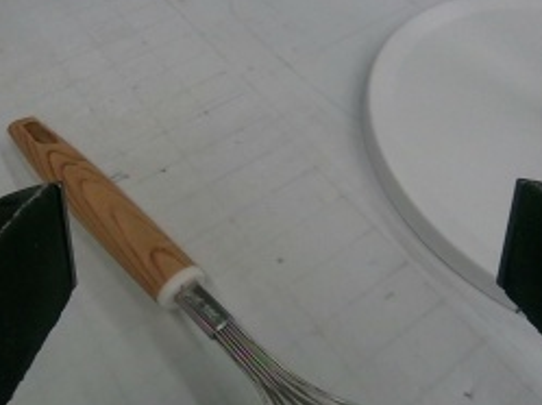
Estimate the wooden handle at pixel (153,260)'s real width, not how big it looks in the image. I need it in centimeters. About 1.9 centimeters, judging by the image.
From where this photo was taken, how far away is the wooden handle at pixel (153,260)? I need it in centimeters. 16.8 centimeters or so.
